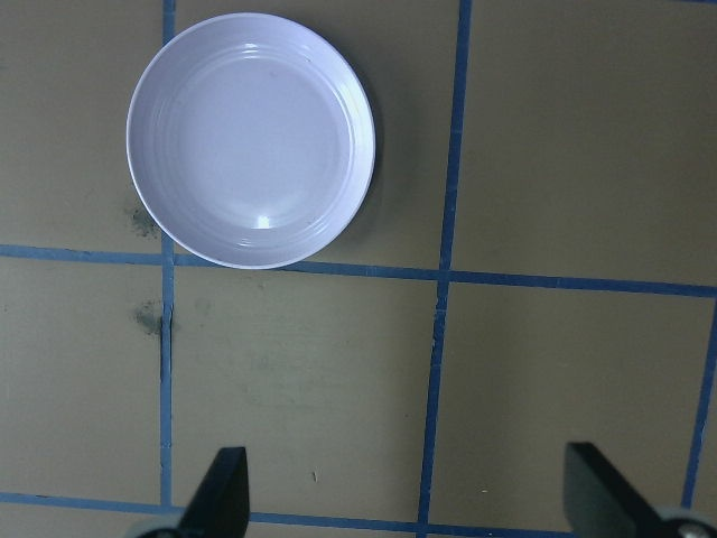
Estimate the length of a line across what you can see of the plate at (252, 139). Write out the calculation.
Real span ≈ 19.7 cm
Opposite edges: (127, 141), (374, 141)
Apparent span = 374 − 127 = 247 px
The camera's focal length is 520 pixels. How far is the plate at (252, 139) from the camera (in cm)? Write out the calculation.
Distance = focal length × real span ÷ apparent span = 520 × 19.7 ÷ 247 = 41.5 cm
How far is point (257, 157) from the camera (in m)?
0.435
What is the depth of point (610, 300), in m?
0.448
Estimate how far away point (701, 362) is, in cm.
45.3
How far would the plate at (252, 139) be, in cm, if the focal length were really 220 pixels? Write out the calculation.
Distance = focal length × real span ÷ apparent span = 220 × 19.7 ÷ 247 = 17.5 cm
